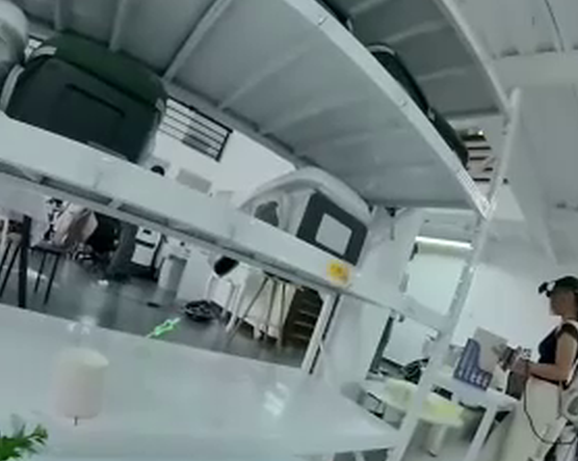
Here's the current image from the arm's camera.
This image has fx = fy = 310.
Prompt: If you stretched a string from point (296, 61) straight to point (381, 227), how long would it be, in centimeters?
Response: ~90.9 centimeters

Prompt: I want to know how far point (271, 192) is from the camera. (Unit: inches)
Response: ~33.9 inches

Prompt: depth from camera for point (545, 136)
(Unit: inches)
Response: ~89.9 inches

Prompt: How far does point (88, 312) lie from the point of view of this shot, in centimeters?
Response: ~225.5 centimeters

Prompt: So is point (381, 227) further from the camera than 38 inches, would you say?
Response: yes

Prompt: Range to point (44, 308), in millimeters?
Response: ~1944 millimeters

